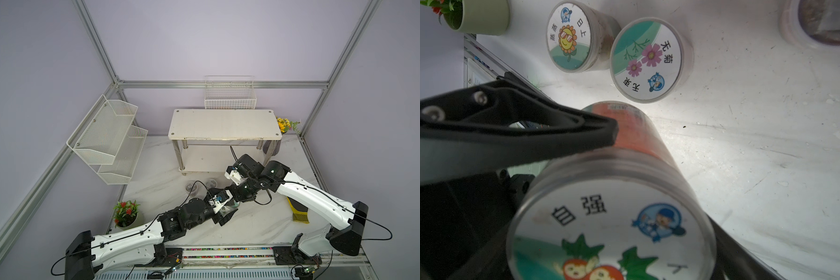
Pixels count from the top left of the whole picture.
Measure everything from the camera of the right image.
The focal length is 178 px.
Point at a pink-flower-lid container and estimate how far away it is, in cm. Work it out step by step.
Pixel: (646, 58)
Endpoints: (620, 32), (676, 88)
Span in pixels = √((676 - 620)² + (88 - 32)²) = 79 px
Physical span ≈ 8.4 cm
Distance from the camera = focal length × physical span / span in pixels = 178 × 8.4 / 79 = 18.9 cm
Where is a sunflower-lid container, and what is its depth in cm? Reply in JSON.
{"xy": [568, 35], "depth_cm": 23.3}
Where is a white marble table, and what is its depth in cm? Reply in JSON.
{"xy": [769, 127], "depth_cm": 21.9}
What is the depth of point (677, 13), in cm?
24.1
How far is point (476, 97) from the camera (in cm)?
8.7
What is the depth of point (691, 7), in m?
0.231
